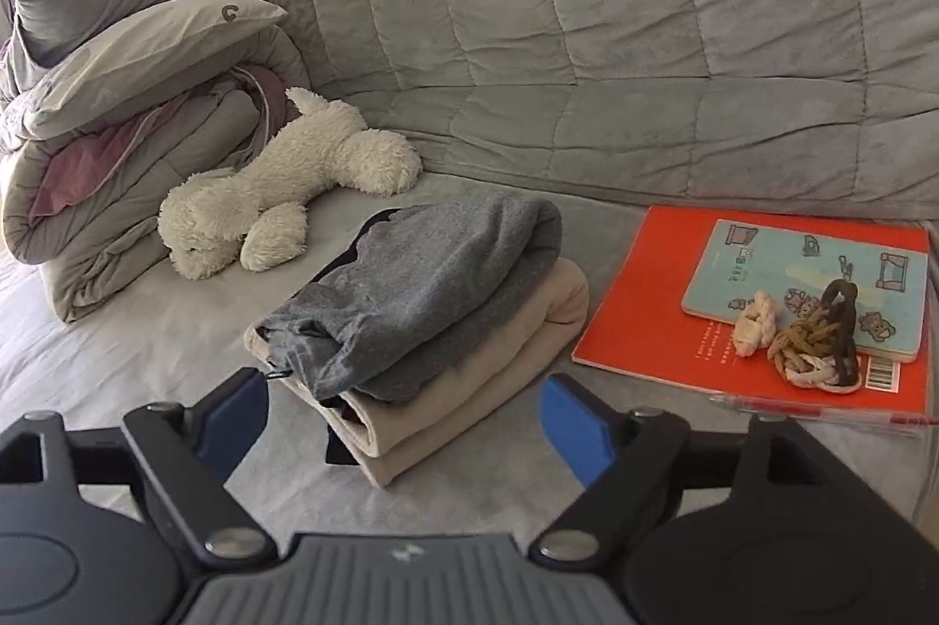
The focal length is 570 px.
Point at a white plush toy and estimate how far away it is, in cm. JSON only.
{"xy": [217, 216], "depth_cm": 60.9}
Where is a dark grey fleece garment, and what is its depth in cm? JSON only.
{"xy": [434, 278], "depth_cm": 32.5}
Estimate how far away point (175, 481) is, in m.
0.069
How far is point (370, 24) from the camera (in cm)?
71.1
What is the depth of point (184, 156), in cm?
76.6
